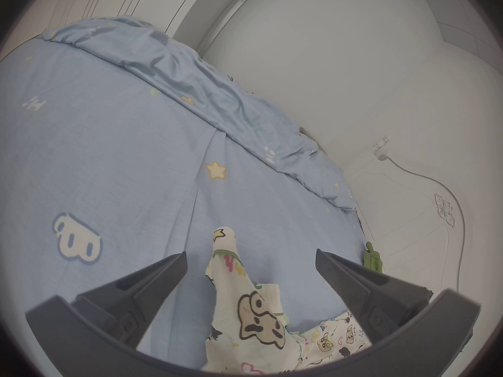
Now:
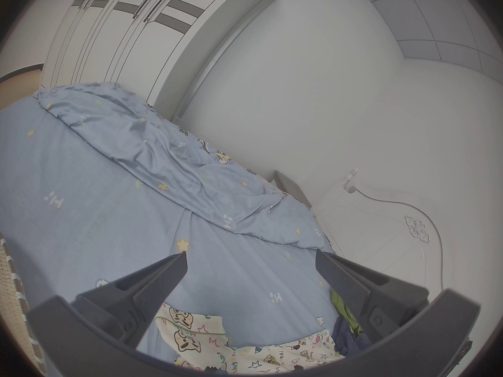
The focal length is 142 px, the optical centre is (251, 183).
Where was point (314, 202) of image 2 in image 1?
[340, 166]
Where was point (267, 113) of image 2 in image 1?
[299, 62]
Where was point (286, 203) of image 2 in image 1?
[321, 155]
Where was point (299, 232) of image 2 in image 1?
[337, 187]
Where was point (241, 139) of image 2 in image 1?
[267, 87]
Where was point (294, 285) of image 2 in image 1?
[337, 245]
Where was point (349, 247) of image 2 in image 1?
[374, 216]
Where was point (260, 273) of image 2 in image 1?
[309, 224]
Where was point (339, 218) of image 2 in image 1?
[367, 185]
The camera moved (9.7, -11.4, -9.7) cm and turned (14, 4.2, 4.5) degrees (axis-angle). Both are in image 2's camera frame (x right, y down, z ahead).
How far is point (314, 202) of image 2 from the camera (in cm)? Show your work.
Match in image 1: (340, 166)
Lens distortion: too large to triangulate
Depth by eye ≈ 137.5 cm
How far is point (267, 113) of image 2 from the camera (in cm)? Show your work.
Match in image 1: (299, 62)
Lens distortion: too large to triangulate
Depth by eye ≈ 126.4 cm
